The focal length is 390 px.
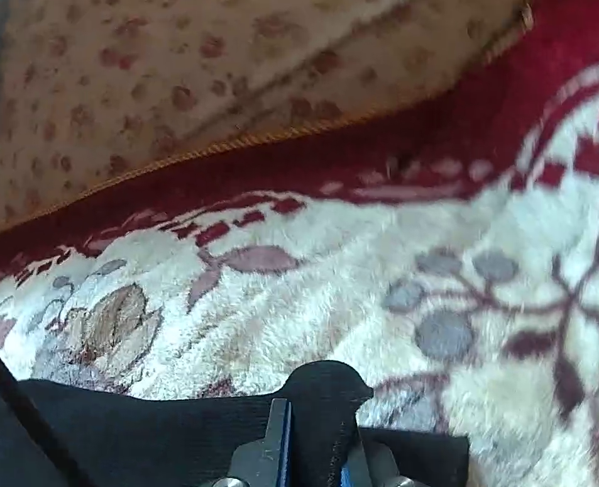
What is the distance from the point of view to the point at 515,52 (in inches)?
9.80

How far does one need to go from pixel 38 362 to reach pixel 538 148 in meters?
0.373

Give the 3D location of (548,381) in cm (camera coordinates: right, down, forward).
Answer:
(10.5, 5.3, 13.0)

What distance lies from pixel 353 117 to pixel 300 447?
0.999 feet

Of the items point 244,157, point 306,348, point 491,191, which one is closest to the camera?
point 306,348

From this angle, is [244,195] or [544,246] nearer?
[544,246]

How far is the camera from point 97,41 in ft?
1.259

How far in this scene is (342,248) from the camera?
0.732 ft

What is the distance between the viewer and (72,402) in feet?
0.524

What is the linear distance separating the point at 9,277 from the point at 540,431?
0.571 meters

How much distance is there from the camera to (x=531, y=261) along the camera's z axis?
0.183m

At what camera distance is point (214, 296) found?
8.60 inches

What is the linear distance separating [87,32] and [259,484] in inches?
20.40

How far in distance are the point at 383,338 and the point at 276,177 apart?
20.1 cm

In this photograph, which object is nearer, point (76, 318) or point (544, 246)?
point (544, 246)

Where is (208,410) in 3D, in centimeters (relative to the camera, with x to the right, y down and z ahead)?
(-3.5, 6.2, 13.4)

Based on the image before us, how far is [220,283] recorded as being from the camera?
0.747 feet

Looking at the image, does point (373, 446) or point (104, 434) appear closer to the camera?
point (373, 446)

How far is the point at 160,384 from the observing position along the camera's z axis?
178 mm

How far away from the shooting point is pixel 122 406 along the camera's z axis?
0.149 meters

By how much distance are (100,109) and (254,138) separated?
203 mm

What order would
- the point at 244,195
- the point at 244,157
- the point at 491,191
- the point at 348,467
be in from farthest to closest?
1. the point at 244,157
2. the point at 244,195
3. the point at 491,191
4. the point at 348,467

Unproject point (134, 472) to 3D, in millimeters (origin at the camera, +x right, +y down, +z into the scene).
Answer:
(-67, 87, 124)
